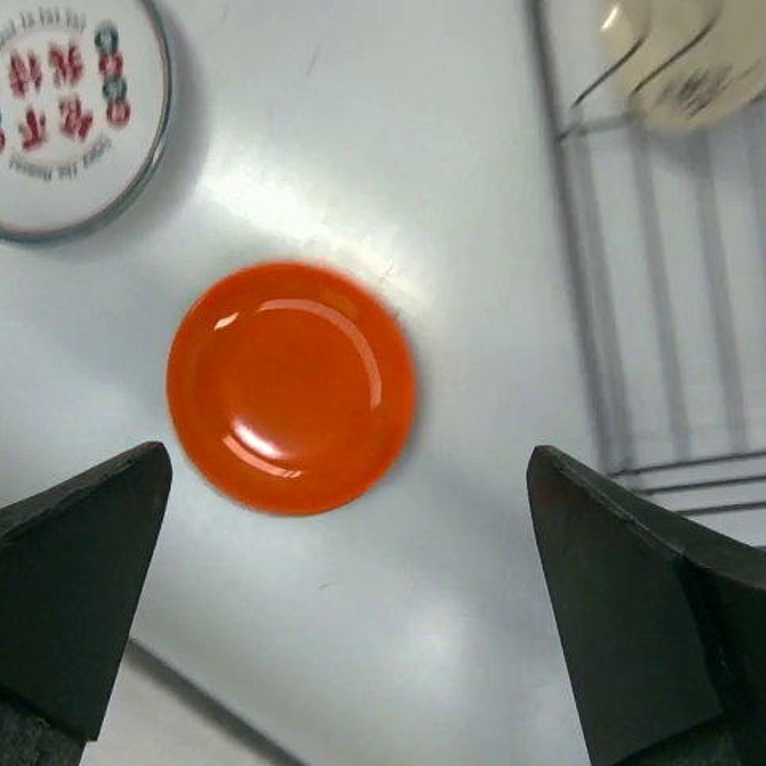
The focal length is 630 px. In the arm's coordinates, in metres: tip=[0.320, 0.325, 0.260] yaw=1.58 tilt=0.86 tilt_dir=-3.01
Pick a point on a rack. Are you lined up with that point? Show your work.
Rack: pixel (715, 243)
Going straight down, the gripper lands at: (413, 404)
Error right in the image ≈ 0.169 m
Error up in the image ≈ 0.091 m
Image right, in the arm's axes = (cos(yaw), sin(yaw)) = (cos(1.58), sin(1.58)) = (-0.009, 1.000)
Image up, in the arm's axes = (-sin(yaw), cos(yaw)) = (-1.000, -0.009)
Move = error right * image right + error up * image up = 0.169 * (-0.009, 1.000) + 0.091 * (-1.000, -0.009) = (-0.093, 0.168) m
New position = tip + move = (0.320, 0.325) + (-0.093, 0.168) = (0.227, 0.493) m
Length of the move = sqrt((-0.093)^2 + 0.168^2) = 0.192 m
Lined up (within 0.02 m)? 0.192 >= 0.02, so no
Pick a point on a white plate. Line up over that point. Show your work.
White plate: pixel (34, 107)
Going straight down, the gripper lands at: (413, 404)
Error right in the image ≈ -0.233 m
Error up in the image ≈ 0.179 m
Image right, in the arm's axes = (cos(yaw), sin(yaw)) = (cos(1.58), sin(1.58)) = (-0.009, 1.000)
Image up, in the arm's axes = (-sin(yaw), cos(yaw)) = (-1.000, -0.009)
Move = error right * image right + error up * image up = -0.233 * (-0.009, 1.000) + 0.179 * (-1.000, -0.009) = (-0.177, -0.235) m
New position = tip + move = (0.320, 0.325) + (-0.177, -0.235) = (0.143, 0.090) m
Length of the move = sqrt((-0.177)^2 + (-0.235)^2) = 0.294 m
Already lined up (within 0.02 m)? 0.294 >= 0.02, so no
